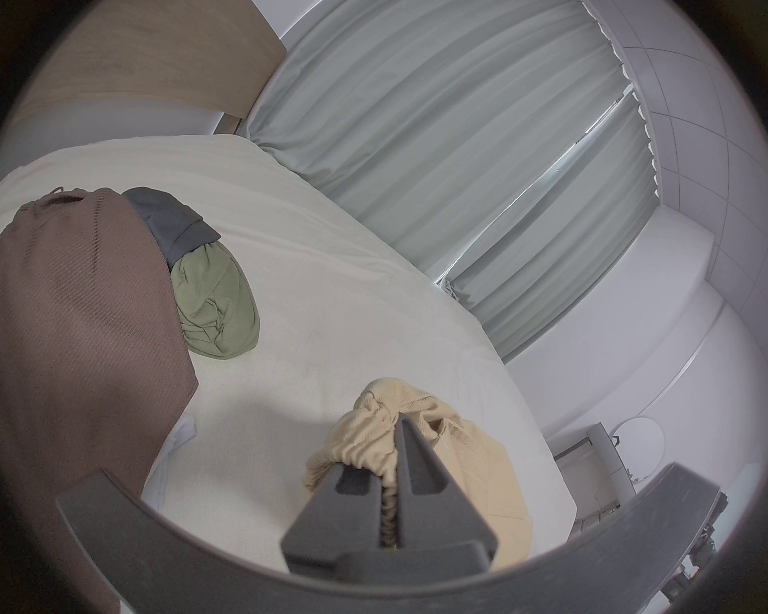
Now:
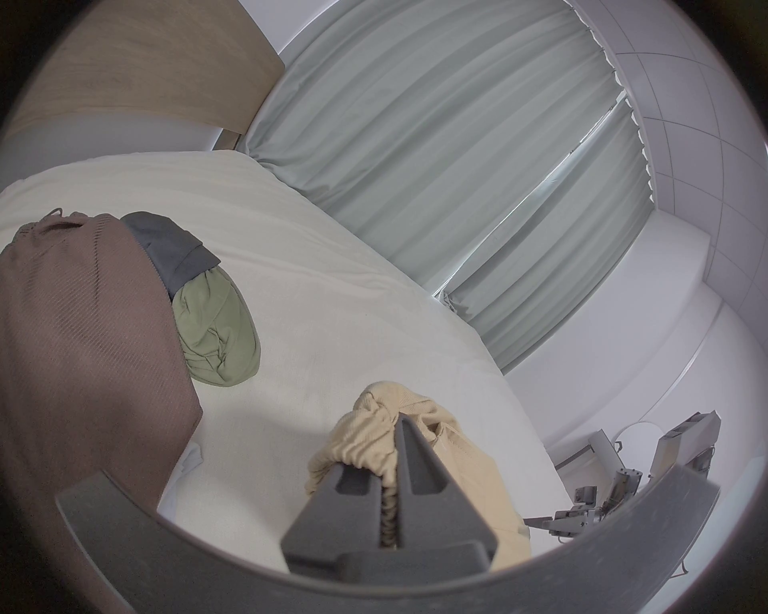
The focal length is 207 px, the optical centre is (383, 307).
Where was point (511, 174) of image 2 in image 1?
[515, 161]
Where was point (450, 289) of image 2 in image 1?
[452, 276]
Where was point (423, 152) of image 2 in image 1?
[426, 136]
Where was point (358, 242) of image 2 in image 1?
[360, 226]
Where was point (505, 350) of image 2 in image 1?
[506, 339]
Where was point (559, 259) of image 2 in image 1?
[562, 249]
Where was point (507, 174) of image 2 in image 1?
[511, 161]
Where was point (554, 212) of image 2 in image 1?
[558, 201]
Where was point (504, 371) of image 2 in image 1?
[505, 360]
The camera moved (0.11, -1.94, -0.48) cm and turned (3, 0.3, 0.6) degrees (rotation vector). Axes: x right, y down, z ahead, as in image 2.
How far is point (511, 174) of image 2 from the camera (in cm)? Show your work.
Match in image 1: (515, 161)
Lens distortion: too large to triangulate
Depth by eye ≈ 95.6 cm
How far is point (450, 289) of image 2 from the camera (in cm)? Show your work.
Match in image 1: (452, 276)
Lens distortion: small
Without the rotation = (452, 276) rotated by (-3, -0.3, -0.6) degrees = (450, 286)
Shift in y = 286 - 289 = -3 px, too small to triangulate
Depth by eye ≈ 138.8 cm
